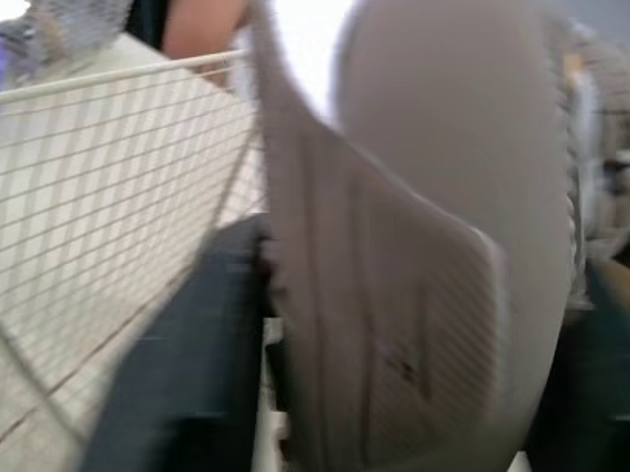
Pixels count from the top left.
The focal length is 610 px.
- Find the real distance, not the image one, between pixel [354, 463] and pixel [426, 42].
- approx 0.050 metres
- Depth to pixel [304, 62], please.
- I'd say 0.064 metres.
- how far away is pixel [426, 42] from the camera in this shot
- 0.062 metres or so.
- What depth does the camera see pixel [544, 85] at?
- Roughly 0.060 metres.
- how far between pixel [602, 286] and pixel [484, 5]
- Looks like 0.036 metres.
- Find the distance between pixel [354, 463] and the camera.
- 0.075 metres.
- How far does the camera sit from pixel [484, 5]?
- Maybe 0.063 metres.
